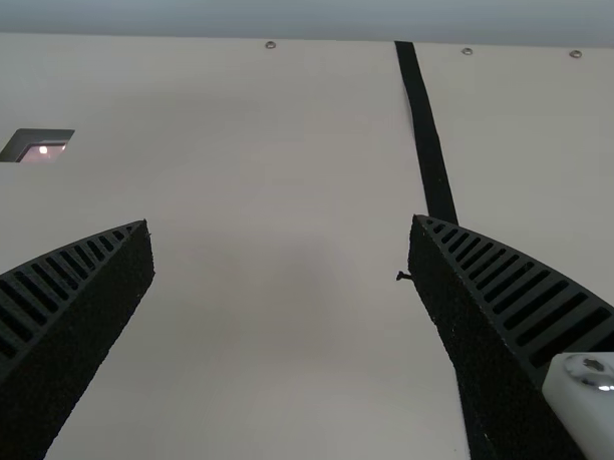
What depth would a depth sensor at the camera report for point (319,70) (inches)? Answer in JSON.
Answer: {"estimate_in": 18.9}
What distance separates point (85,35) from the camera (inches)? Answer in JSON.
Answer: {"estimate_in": 20.8}
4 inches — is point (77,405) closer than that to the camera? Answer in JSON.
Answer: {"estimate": false}
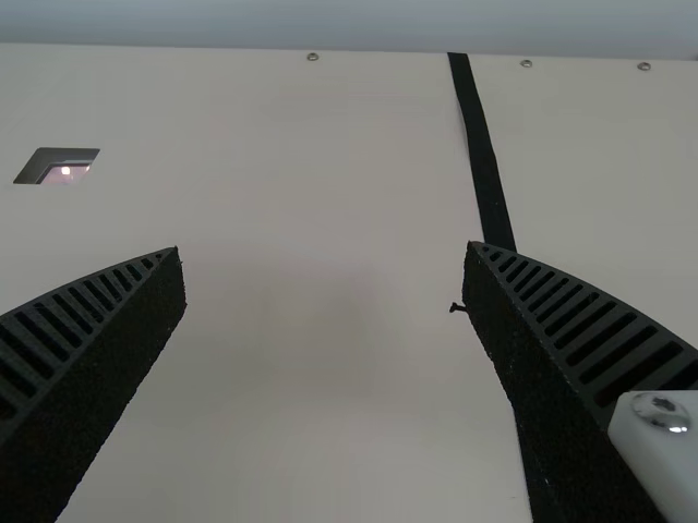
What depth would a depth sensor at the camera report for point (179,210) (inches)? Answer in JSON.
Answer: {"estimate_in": 14.2}
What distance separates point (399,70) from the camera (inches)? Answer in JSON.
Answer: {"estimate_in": 19.5}
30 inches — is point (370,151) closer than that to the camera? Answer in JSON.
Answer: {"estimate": true}
